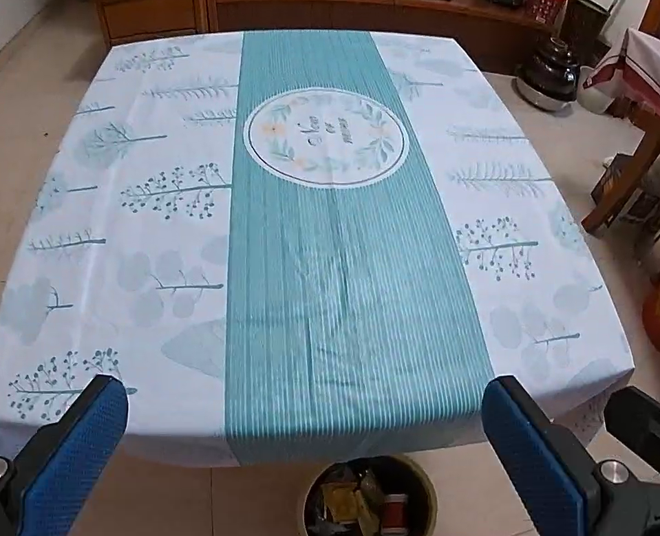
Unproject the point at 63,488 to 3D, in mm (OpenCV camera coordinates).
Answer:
(-56, 48, 69)

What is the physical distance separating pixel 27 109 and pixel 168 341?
1.963 m

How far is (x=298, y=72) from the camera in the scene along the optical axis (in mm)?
584

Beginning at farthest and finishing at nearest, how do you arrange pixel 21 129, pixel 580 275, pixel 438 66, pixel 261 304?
pixel 21 129
pixel 438 66
pixel 580 275
pixel 261 304

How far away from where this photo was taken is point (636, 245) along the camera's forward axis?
1.354 meters

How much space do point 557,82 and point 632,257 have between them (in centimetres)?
93.2

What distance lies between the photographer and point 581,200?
1468 mm

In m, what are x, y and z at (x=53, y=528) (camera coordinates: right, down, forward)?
(-0.056, 0.055, 0.061)

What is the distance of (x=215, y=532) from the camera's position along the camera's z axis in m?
0.764

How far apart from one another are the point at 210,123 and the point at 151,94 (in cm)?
12.8

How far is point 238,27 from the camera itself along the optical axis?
1.628m

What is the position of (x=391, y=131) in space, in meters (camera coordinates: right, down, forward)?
(0.080, -0.172, 0.516)

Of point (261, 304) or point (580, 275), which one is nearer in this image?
point (261, 304)

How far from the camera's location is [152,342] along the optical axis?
33.2 centimetres

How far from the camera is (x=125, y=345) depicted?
1.075ft

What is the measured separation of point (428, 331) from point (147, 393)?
242mm

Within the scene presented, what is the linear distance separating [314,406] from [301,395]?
0.043 ft

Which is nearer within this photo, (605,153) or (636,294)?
(636,294)

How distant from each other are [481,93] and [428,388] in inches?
19.22

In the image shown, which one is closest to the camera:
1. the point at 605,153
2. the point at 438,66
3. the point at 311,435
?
the point at 311,435

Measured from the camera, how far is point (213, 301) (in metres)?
0.361

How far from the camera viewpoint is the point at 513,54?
1.856m

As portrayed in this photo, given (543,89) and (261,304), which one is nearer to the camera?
(261,304)
